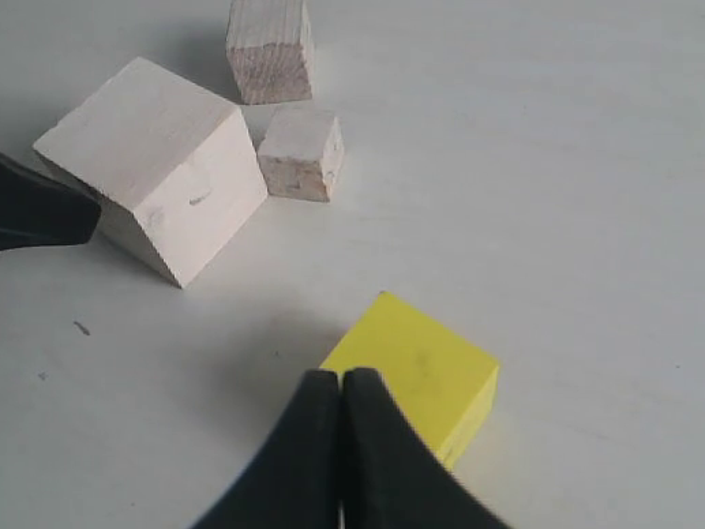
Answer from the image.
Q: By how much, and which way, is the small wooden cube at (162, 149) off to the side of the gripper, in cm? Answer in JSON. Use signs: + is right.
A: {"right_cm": -8.5}
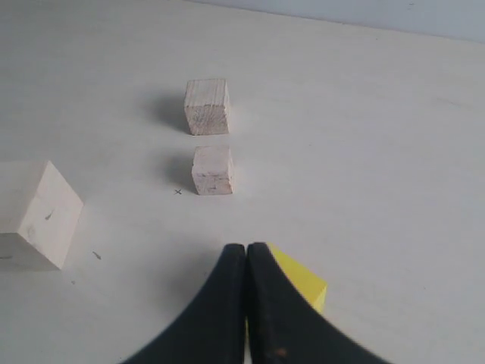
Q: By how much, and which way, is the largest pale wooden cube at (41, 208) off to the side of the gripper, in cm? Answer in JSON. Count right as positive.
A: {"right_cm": -18.6}
